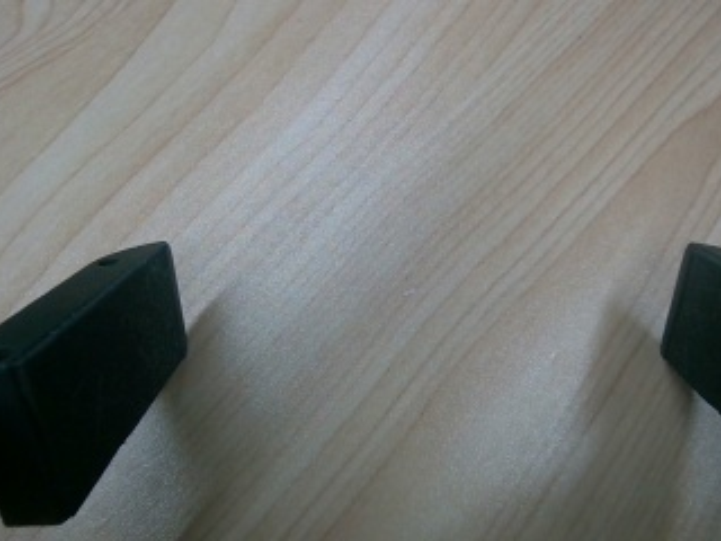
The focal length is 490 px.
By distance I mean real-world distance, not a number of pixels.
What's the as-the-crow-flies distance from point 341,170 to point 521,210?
about 0.041 metres
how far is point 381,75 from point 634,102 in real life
about 0.062 metres
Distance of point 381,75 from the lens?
about 0.121 metres
